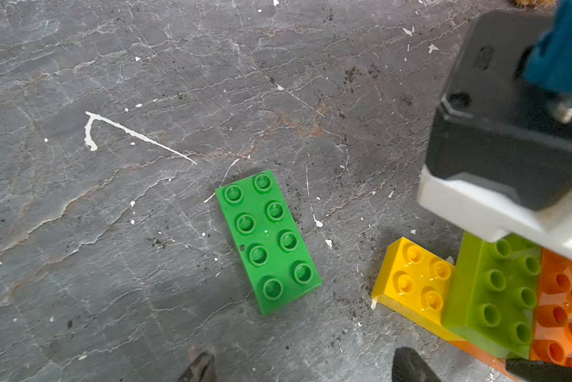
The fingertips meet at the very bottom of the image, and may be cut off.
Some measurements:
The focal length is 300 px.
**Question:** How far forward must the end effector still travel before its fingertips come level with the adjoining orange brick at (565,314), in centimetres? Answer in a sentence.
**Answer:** Depth-wise, along the approach, the adjoining orange brick at (565,314) lies in front of the fingers by 4.6 cm.

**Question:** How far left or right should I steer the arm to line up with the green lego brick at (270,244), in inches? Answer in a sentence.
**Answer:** Lining my fingers up with the green lego brick at (270,244) takes a sideways move of 0.7 in to the left.

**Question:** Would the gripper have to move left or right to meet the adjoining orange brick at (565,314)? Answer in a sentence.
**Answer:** The adjoining orange brick at (565,314) is positioned to the gripper's right.

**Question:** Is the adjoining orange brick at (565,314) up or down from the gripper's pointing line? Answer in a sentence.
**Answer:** In the gripper's own frame, the vertical direction toward the adjoining orange brick at (565,314) is down.

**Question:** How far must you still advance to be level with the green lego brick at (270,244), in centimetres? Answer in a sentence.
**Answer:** The approach depth from the fingertips to the green lego brick at (270,244) is about 6.3 cm.

